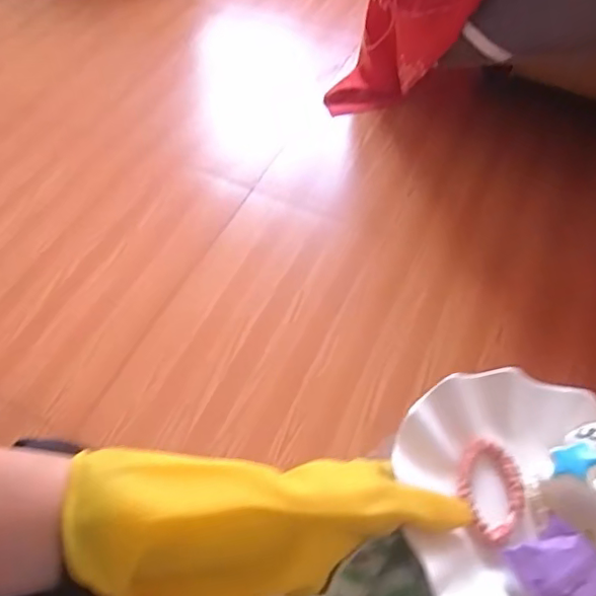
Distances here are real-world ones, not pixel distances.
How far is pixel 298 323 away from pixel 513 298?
15.42 inches

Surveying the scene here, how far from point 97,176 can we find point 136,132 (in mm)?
159

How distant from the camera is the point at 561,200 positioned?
116.0 cm

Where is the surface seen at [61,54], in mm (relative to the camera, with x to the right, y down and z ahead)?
(-628, -647, 1457)

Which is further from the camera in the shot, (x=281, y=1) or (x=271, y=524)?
(x=281, y=1)

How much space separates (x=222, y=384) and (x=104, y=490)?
2.156 feet

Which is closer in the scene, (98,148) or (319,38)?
(98,148)

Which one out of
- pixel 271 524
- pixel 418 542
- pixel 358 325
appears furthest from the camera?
pixel 358 325

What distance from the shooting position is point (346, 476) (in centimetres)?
33.9

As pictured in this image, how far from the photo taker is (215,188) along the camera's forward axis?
3.879ft

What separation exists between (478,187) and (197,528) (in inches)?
41.06

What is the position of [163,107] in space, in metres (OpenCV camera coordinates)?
(-0.318, -0.449, 1.316)

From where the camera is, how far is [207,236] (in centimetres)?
111.1

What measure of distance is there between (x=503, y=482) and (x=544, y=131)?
3.439 feet

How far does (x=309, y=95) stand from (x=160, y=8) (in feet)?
2.04

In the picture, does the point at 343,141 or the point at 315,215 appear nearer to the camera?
the point at 315,215

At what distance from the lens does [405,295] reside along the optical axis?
1056 millimetres

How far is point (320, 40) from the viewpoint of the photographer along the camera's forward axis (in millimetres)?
1493

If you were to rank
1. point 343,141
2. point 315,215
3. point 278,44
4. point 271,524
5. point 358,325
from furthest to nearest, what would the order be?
point 278,44 → point 343,141 → point 315,215 → point 358,325 → point 271,524

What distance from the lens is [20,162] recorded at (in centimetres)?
120.8

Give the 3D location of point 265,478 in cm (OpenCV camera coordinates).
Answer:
(-1.9, 10.2, 32.3)

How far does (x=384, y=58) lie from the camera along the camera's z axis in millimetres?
1305

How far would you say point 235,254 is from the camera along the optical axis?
1098mm
